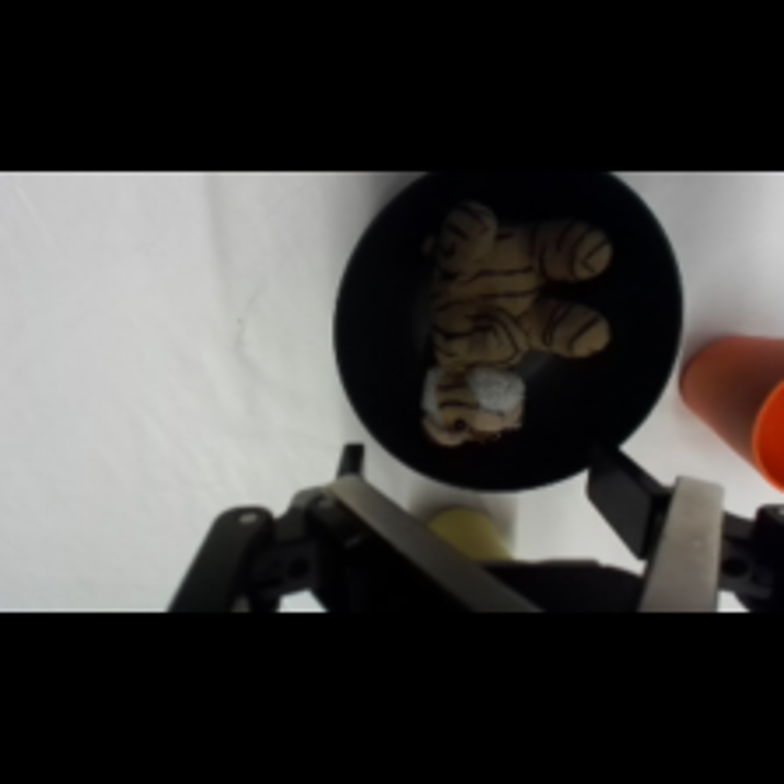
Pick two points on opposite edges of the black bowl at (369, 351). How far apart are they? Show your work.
Physical size ≈ 17.6 cm
Edge pixels: (334, 335), (680, 328)
Size in the image = √((680 − 334)² + (335 − 328)²) = 346 px
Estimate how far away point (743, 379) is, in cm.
22.4
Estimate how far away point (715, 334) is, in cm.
26.9
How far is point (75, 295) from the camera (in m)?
0.282
